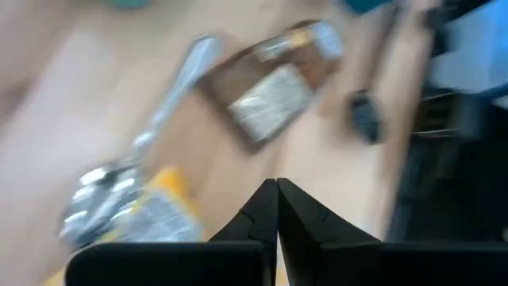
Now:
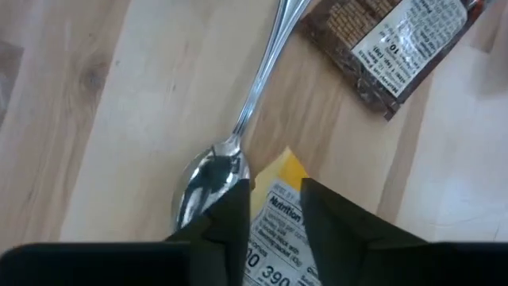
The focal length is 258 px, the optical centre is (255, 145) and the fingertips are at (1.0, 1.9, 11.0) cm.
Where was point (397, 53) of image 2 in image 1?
[263, 111]
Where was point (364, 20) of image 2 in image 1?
[242, 85]
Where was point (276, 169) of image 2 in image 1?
[157, 179]
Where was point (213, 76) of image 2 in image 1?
[124, 107]
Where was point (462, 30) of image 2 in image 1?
[306, 101]
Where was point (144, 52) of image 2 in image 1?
[68, 86]
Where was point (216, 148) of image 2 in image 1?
[114, 161]
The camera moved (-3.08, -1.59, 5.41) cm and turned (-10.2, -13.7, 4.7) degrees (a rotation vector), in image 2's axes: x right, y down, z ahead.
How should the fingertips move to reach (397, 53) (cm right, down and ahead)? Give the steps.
Match in image 1: (263, 111)
Lens distortion: small
Without the rotation = (263, 111) rotated by (10.2, 13.7, -4.7) degrees = (323, 57)
Parallax in x = 323 − 397 = -74 px
Pixels from centre = 323 − 255 = 68 px
Depth = (focal length × move right − pixels from centre × move ahead) ÷ parallax = (258 × (-3.08) − 68 × 5.41) ÷ (-74) = (-794.64 − 367.88) ÷ (-74) = -1162.52 ÷ (-74) = 15.7 cm
Right of the camera = (x − centre x) × depth ÷ focal length = (397 − 255) × 15.7 ÷ 258 = 8.6 cm
Down from the camera = (y − centre y) × depth ÷ focal length = (53 − 145) × 15.7 ÷ 258 = -5.6 cm
From the fingertips = (right, down, depth) − fingertips = (8.6, -5.6, 15.7) − (1.0, 1.9, 11.0) = (7.6, -7.5, 4.7) cm
Would the fingertips close on that exact spot? no
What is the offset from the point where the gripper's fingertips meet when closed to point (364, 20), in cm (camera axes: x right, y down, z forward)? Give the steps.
Match in image 1: (242, 85)
Lens distortion: small
Without the rotation = (242, 85) rotated by (10.2, 13.7, -4.7) degrees = (298, 31)
Parallax in x = 298 − 364 = -66 px
Pixels from centre = 298 − 255 = 43 px
Depth = (focal length × move right − pixels from centre × move ahead) ÷ parallax = (258 × (-3.08) − 43 × 5.41) ÷ (-66) = (-794.64 − 232.63) ÷ (-66) = -1027.27 ÷ (-66) = 15.6 cm
Right of the camera ≈ 6.7 cm
Down from the camera ≈ -7.7 cm
From the fingertips = (right, down, depth) − fingertips = (6.7, -7.7, 15.6) − (1.0, 1.9, 11.0) = (5.7, -9.6, 4.6) cm
Would the fingertips close on that exact spot? no
